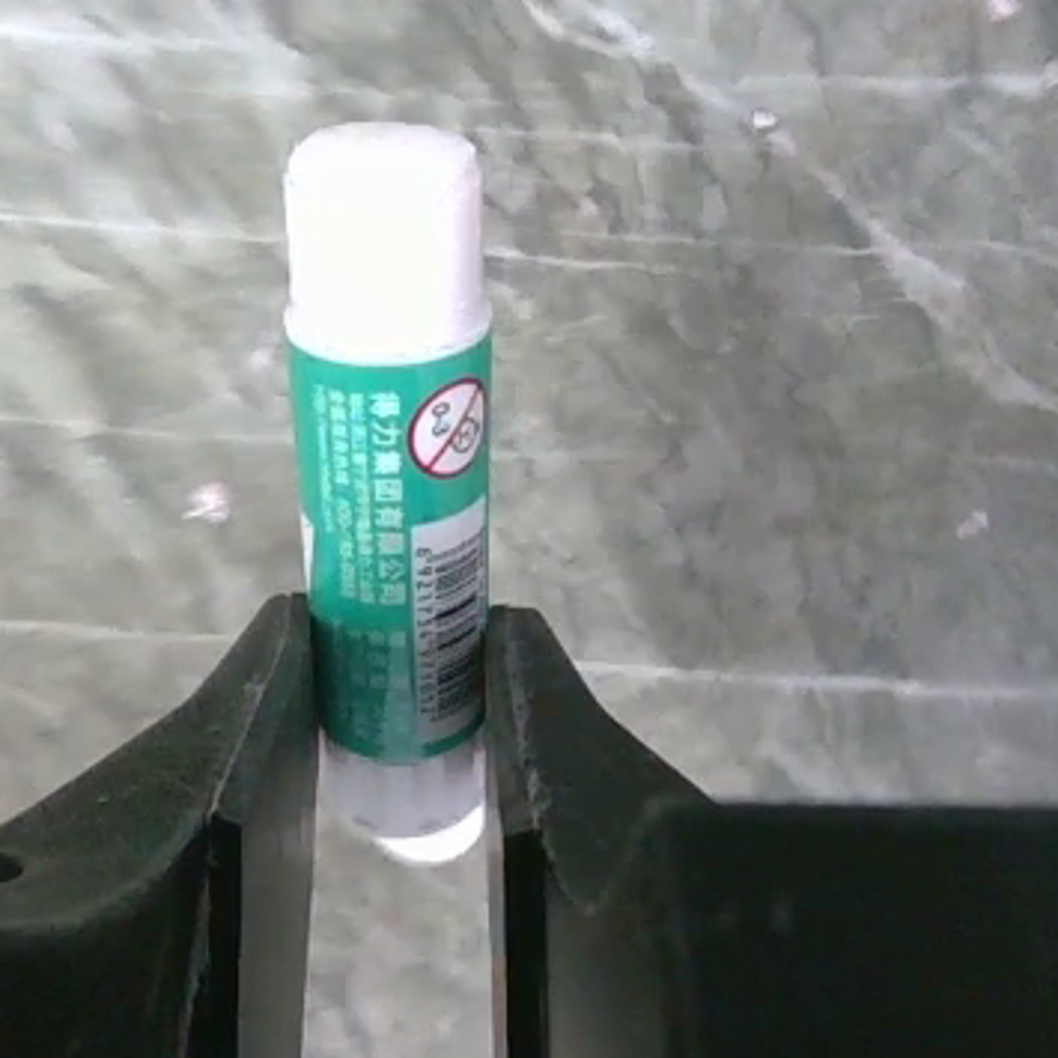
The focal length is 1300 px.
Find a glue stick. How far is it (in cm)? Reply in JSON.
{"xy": [382, 189], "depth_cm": 11.1}
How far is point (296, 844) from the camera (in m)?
0.125
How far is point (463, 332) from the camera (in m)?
0.117
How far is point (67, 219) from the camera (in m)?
0.204
